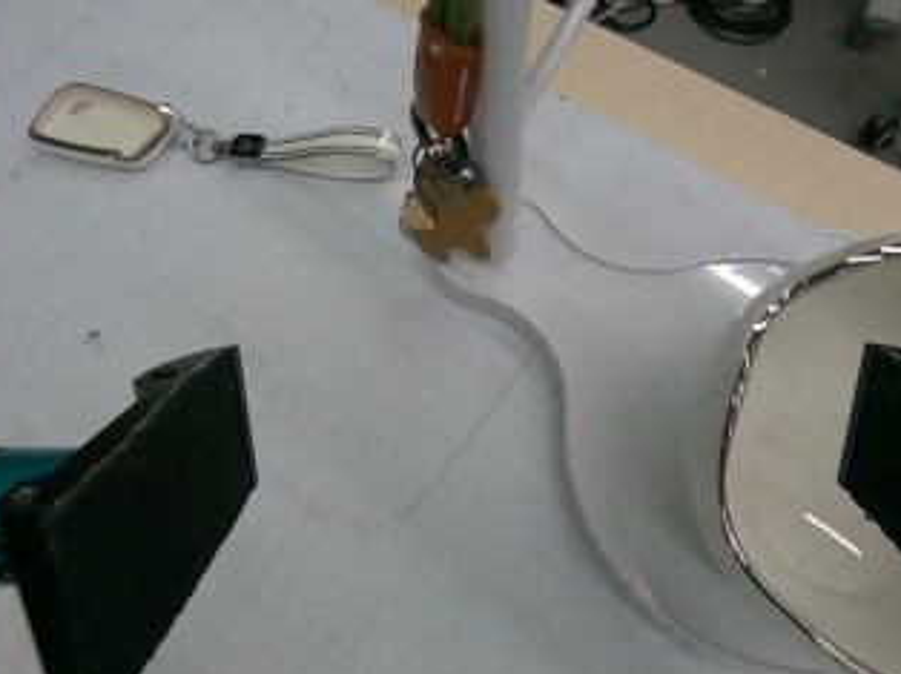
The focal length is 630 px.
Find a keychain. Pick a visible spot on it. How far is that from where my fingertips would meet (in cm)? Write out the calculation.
Where the fingertips would meet: at (528, 379), depth ≈ 11.2 cm
Keychain: at (96, 124), depth ≈ 32.1 cm
Forward = object depth − fingertip depth = 32.1 − 11.2 = 20.9 cm
Right of the fingertips ≈ -20.7 cm
Down from the fingertips ≈ -12.0 cm
Distance = √(forward² + right² + down²) = √(20.9² + (-20.7)² + (-12.0)²) = 31.8 cm
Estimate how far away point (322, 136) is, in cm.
30.7
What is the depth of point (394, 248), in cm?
29.9
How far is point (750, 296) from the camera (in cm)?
27.2
